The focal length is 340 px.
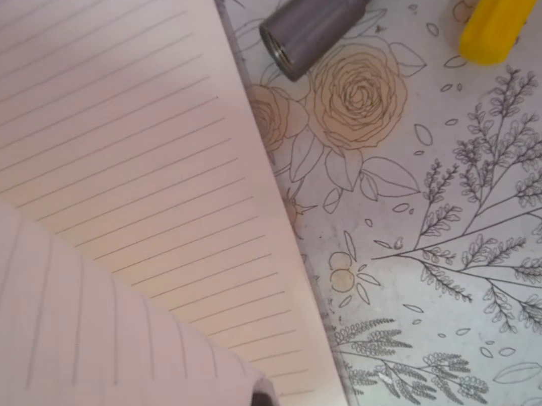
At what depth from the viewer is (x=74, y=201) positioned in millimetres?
144

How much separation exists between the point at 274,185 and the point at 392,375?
0.098m

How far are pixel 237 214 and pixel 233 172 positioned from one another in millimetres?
18

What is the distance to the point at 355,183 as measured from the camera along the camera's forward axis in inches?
5.83

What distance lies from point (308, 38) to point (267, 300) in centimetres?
10.3

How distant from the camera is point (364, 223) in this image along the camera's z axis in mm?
149

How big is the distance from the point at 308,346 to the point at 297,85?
0.109 m

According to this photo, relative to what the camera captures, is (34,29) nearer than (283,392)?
Yes

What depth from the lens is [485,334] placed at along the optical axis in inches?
6.01

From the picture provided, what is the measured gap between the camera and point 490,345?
153 millimetres

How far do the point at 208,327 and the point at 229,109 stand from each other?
92 millimetres

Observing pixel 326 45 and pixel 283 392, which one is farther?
pixel 283 392

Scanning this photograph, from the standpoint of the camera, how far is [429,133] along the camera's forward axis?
0.147 metres

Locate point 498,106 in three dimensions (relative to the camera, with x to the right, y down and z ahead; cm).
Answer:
(9.1, -3.6, 14.6)

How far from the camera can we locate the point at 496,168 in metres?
0.148

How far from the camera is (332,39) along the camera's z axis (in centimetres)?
13.8

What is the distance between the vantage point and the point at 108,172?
14.4 centimetres

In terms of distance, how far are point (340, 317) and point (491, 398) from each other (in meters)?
0.077

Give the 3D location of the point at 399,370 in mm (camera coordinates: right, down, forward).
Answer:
(58, 71, 154)

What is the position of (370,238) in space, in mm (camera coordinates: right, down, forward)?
(42, 15, 150)
